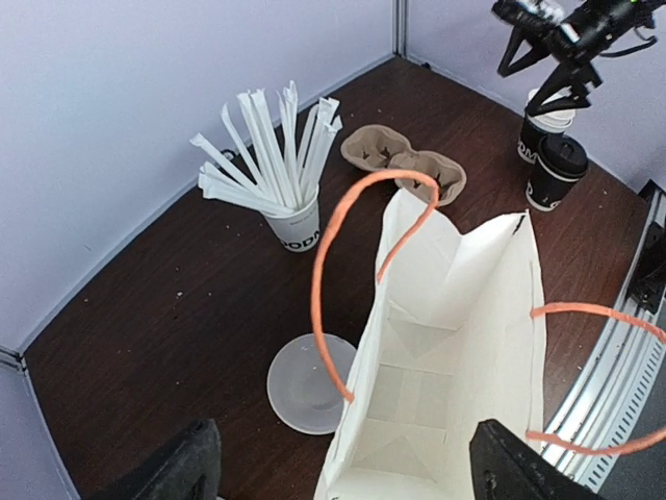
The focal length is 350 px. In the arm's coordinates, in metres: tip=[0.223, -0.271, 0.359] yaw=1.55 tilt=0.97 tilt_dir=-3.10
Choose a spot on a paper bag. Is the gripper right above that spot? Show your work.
Paper bag: pixel (458, 313)
Where the gripper would land: (369, 448)
Offset right in the image: about 0.106 m
Offset up in the image: about 0.145 m
Image right, in the arm's axes = (cos(yaw), sin(yaw)) = (cos(1.55), sin(1.55)) = (0.021, 1.000)
Image up, in the arm's axes = (-sin(yaw), cos(yaw)) = (-1.000, 0.021)
Move = offset right * image right + offset up * image up = 0.106 * (0.021, 1.000) + 0.145 * (-1.000, 0.021) = (-0.143, 0.109) m
Target = tip + move = (0.223, -0.271) + (-0.143, 0.109) = (0.080, -0.162) m
Distance to move = sqrt((-0.143)^2 + 0.109^2) = 0.180 m
Lined up (within 0.02 m)? 0.180 >= 0.02, so no
